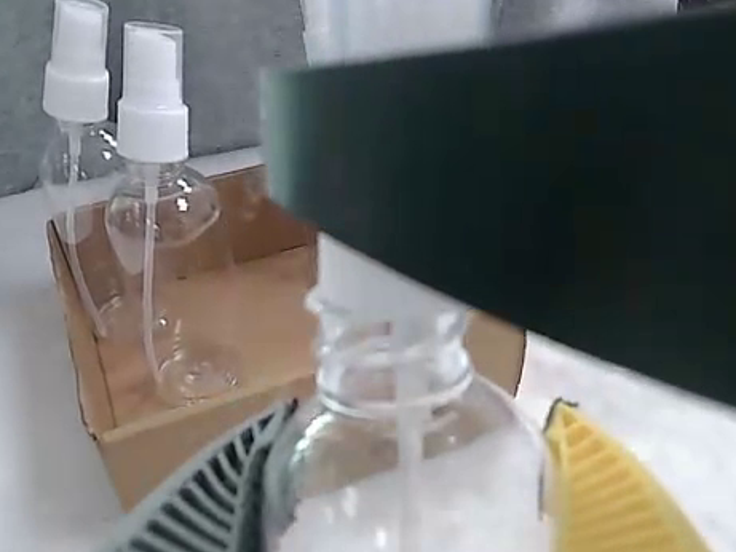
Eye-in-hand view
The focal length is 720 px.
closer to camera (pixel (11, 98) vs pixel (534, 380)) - Pixel (534, 380).
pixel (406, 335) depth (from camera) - 9 centimeters.
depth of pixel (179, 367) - 35 centimeters.
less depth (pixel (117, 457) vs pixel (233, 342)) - Pixel (117, 457).
